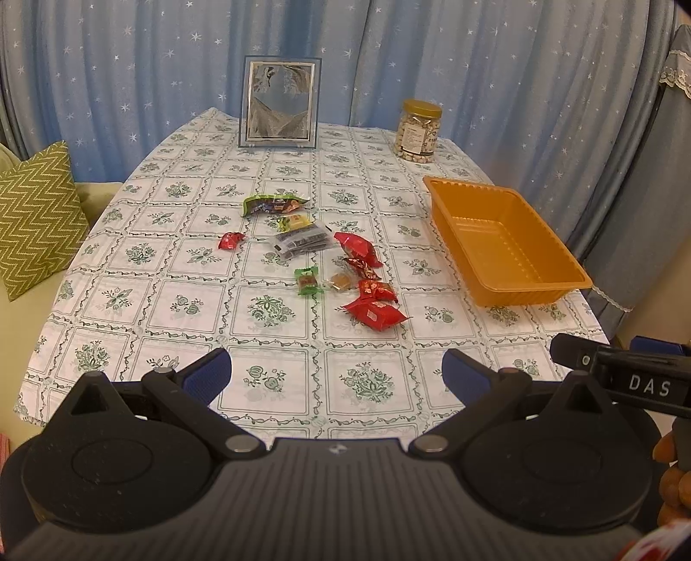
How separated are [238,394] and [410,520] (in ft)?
0.90

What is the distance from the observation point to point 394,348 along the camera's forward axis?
34.3cm

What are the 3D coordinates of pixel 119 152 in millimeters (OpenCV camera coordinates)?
(-771, -428, 898)

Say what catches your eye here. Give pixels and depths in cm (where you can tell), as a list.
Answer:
- long green wrapper [273, 202]: 48.5 cm
- red packet [374, 313]: 34.6 cm
- orange tray [510, 241]: 53.6 cm
- green zigzag cushion [36, 215]
- small red candy [230, 240]: 42.1 cm
- grey packet [302, 240]: 42.9 cm

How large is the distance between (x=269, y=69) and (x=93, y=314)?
1.967 feet

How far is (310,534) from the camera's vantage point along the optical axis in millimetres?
38

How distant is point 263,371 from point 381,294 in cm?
16.5

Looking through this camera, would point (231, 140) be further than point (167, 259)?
Yes

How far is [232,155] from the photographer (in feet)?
2.12

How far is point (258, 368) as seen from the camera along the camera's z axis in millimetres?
306

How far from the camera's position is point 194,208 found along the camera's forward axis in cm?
49.2

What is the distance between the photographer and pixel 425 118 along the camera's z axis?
0.67 metres

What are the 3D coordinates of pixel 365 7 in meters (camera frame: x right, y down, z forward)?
(0.078, -0.724, 0.658)

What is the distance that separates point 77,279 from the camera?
0.34 metres

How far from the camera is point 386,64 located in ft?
2.73

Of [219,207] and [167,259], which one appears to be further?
[219,207]

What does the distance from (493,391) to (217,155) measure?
699 millimetres
